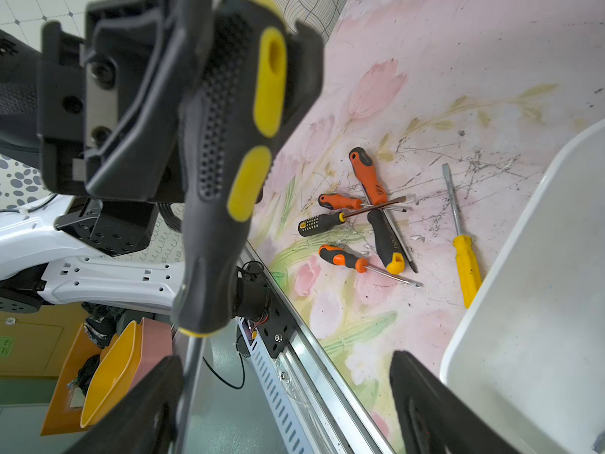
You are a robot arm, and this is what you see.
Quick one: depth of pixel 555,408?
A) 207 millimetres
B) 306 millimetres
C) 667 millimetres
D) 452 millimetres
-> A
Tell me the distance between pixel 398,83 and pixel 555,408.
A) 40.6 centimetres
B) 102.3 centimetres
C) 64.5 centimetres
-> A
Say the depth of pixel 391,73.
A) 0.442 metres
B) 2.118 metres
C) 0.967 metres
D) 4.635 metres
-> A
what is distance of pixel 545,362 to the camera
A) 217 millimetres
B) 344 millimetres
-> A
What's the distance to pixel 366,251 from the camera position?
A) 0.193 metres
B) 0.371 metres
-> B
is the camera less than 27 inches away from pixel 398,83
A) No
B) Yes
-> B
